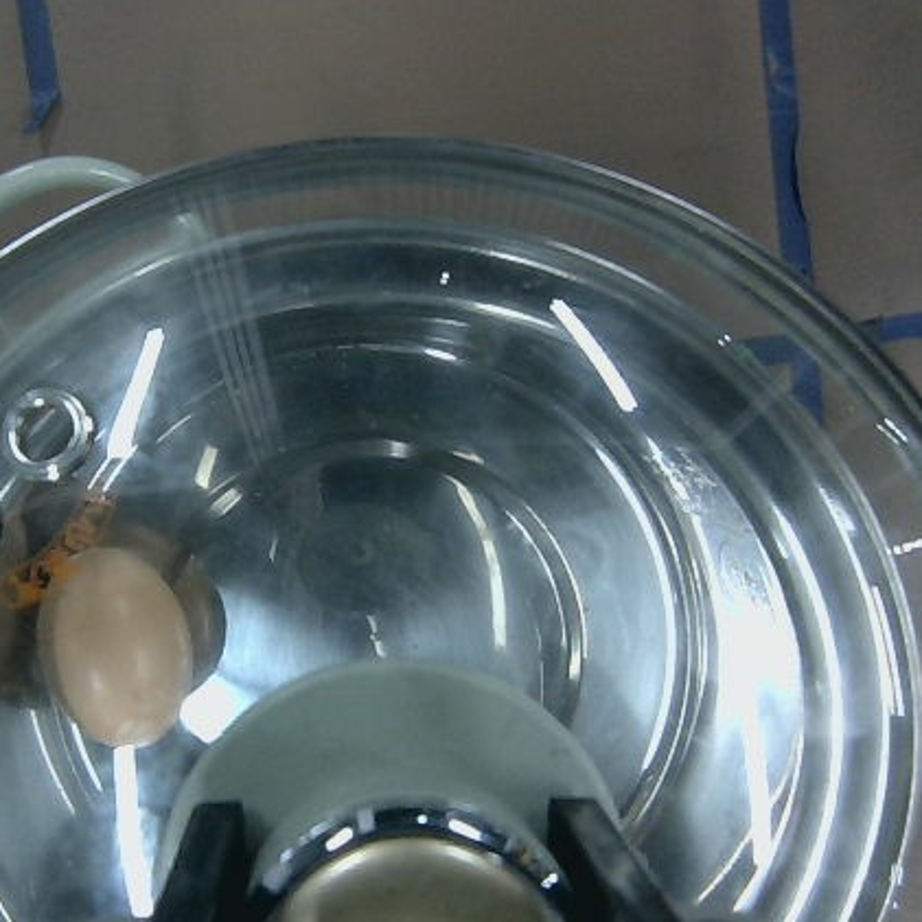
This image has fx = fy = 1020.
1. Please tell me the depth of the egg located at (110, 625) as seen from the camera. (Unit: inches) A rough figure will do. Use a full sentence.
Looking through the camera, the egg located at (110, 625) is about 11 inches away.
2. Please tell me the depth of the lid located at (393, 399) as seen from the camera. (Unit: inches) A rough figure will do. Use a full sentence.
Looking through the camera, the lid located at (393, 399) is about 11 inches away.
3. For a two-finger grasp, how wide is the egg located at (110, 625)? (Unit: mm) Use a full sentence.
A grasp on the egg located at (110, 625) requires a jaw opening of about 43 millimeters.
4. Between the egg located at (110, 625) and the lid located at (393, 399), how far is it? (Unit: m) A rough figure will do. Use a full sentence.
The vector from the lid located at (393, 399) to the egg located at (110, 625) has a length of 0.10 meters.
